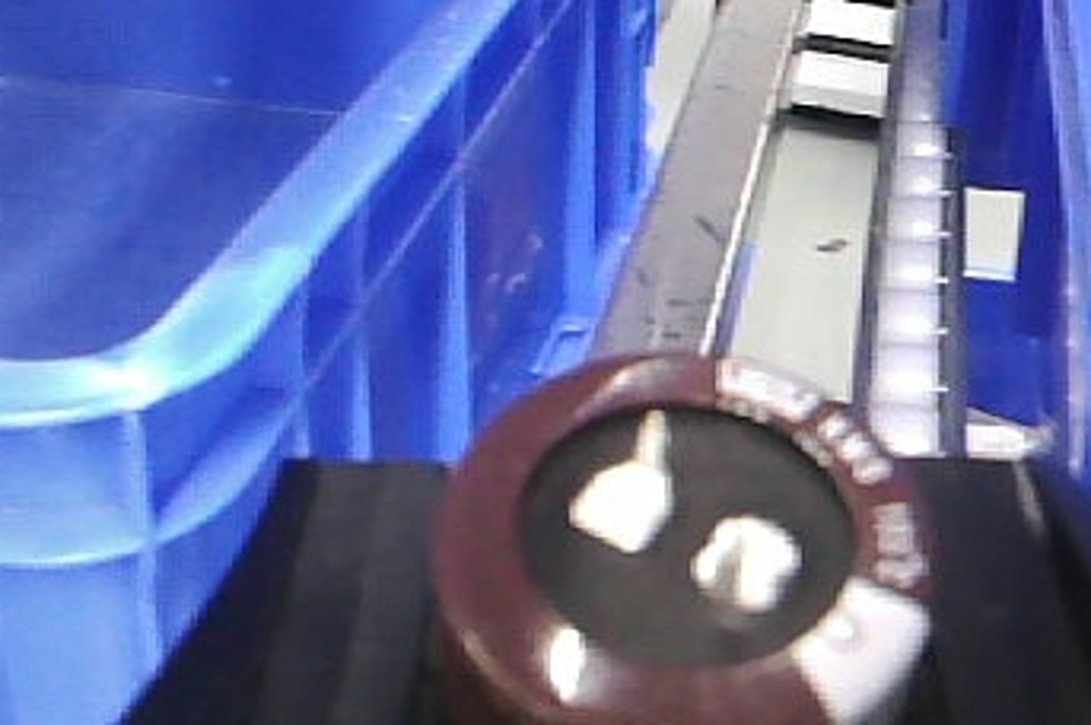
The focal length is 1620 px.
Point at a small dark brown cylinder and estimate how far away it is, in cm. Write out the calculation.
Location: (682, 548)
Opposite edges: (446, 658), (914, 658)
Size in pixels = 914 - 446 = 468 px
Physical size: about 2.5 cm
Distance = focal length * physical size / size in pixels = 1620 * 2.5 / 468 = 8.7 cm
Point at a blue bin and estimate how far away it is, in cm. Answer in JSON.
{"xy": [138, 135], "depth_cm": 64.2}
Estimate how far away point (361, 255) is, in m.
0.289
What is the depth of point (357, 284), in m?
0.294
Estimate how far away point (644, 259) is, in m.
0.569
